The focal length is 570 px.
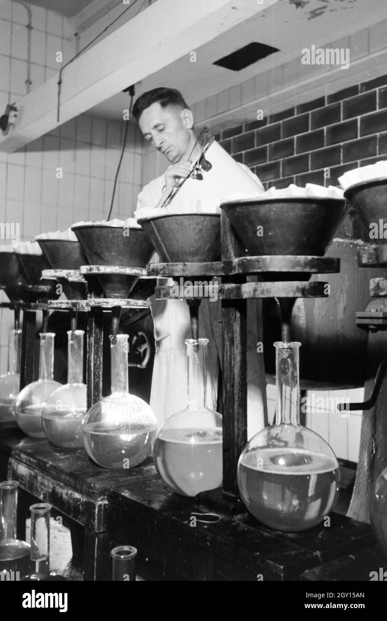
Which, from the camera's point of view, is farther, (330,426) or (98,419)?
(330,426)

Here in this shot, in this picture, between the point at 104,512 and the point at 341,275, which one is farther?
the point at 341,275

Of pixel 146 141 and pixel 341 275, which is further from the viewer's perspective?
pixel 146 141

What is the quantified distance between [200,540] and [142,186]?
14.0ft

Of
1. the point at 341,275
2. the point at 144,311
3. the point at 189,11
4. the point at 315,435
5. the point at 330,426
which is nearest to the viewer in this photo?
the point at 315,435

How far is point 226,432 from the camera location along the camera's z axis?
1.02 meters

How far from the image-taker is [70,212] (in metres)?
4.50

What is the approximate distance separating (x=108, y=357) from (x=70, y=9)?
2.64 meters

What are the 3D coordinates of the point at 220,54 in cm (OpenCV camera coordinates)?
(17, -159, 355)

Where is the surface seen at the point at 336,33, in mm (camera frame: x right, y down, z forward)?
(816, -1578, 3252)

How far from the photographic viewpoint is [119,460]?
4.22 ft

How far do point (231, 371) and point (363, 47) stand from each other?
2.79m

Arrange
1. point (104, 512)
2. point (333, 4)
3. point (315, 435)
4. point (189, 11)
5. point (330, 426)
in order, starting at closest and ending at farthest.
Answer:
point (315, 435) < point (104, 512) < point (189, 11) < point (333, 4) < point (330, 426)

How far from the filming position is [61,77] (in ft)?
10.3

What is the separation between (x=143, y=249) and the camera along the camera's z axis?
1346 millimetres

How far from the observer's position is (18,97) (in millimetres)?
4059

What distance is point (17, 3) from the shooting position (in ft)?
12.8

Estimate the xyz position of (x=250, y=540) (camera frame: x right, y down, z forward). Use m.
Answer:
(0.09, 0.35, 0.88)

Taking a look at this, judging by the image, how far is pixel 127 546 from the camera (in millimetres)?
894

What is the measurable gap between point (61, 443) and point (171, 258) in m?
0.66

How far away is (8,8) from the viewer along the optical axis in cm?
388

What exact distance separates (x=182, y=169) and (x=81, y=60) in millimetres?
1198

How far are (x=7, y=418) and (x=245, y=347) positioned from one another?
1.06 metres
